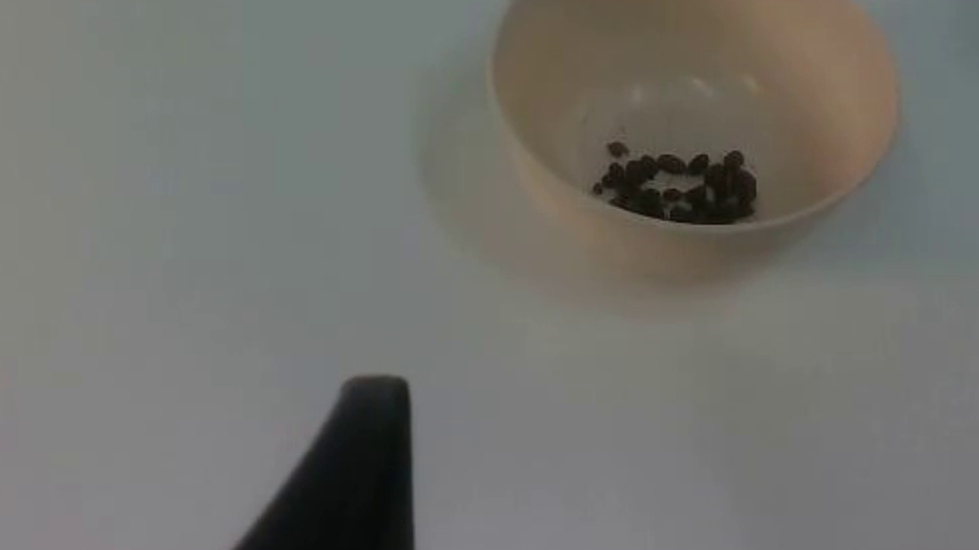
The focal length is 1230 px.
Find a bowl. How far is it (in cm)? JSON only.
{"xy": [657, 43], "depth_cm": 51.3}
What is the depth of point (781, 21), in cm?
48.9
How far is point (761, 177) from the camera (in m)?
0.493
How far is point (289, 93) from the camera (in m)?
0.528
